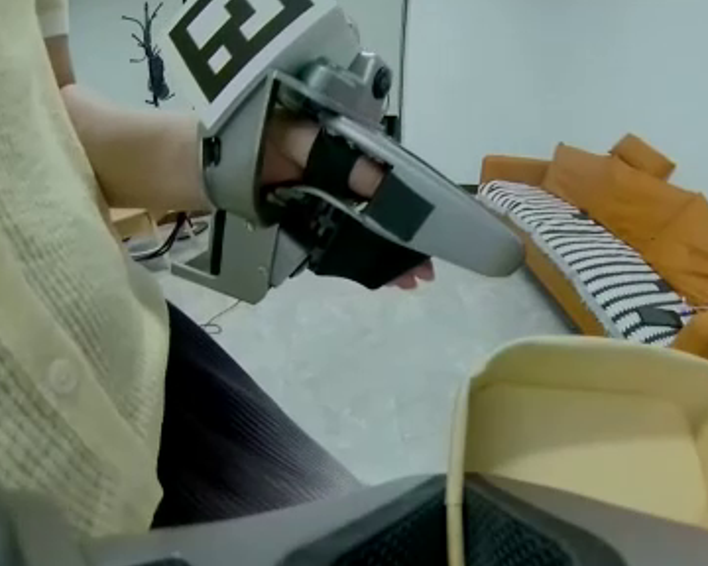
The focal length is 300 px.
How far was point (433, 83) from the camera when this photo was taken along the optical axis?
2.139 meters

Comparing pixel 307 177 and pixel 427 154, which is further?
pixel 427 154

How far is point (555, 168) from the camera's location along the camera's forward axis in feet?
4.917

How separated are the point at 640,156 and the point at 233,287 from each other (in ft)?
5.684

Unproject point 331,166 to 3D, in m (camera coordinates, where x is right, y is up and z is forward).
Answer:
(-0.011, 0.048, 0.124)

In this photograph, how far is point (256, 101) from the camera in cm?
10.7

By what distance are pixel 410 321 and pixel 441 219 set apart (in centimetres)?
117.9

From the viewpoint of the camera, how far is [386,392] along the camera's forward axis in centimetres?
98.4

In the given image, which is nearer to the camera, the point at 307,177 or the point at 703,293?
the point at 307,177

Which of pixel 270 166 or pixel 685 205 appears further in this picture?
pixel 685 205

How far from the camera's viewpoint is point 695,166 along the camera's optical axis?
0.717 meters

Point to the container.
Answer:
[614,435]

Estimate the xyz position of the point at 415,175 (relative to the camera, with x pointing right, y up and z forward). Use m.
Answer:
(0.022, 0.042, 0.112)

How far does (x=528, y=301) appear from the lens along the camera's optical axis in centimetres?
127.1

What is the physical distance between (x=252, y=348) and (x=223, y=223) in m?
1.207

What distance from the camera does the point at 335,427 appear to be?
2.974 feet

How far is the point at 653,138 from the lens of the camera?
93.3cm

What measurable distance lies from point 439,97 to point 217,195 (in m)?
2.610
